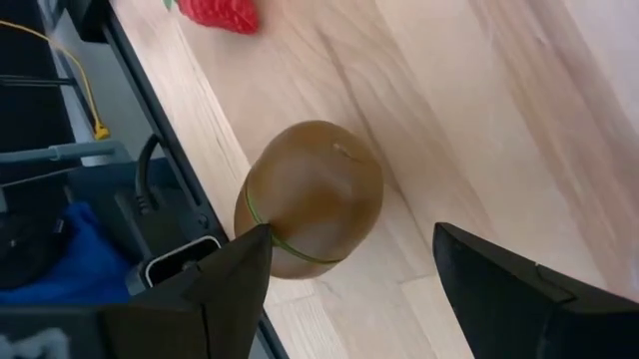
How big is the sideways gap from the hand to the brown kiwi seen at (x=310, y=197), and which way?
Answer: Probably 0.6 inches left.
